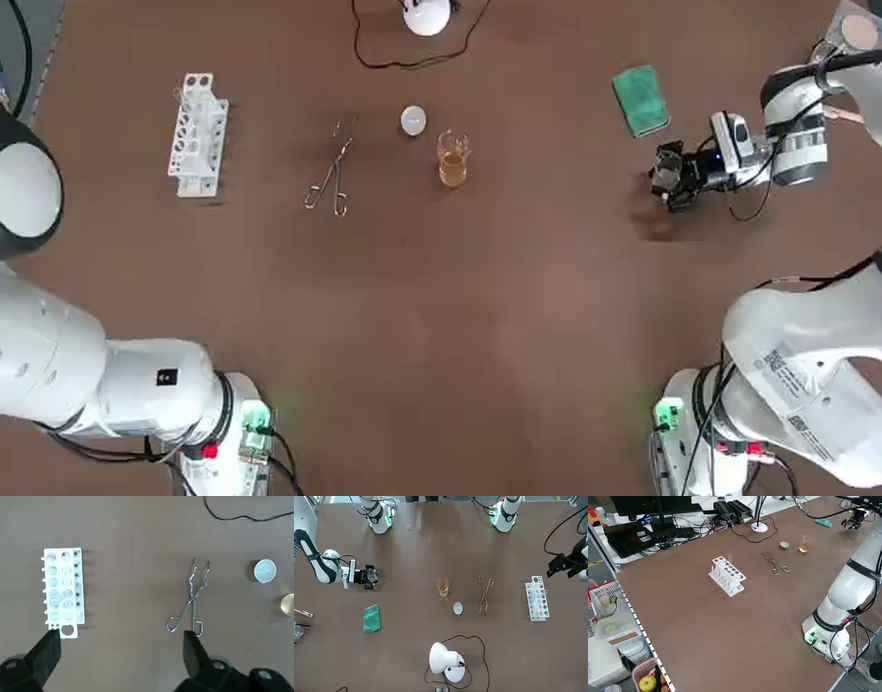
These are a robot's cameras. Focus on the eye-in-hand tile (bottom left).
[INFO] forward gap from the gripper tips along the gripper's axis to the white tube rack near (x=64, y=585): 34.3 cm
[INFO] the white tube rack near (x=64, y=585) side relative to gripper (left/right): left
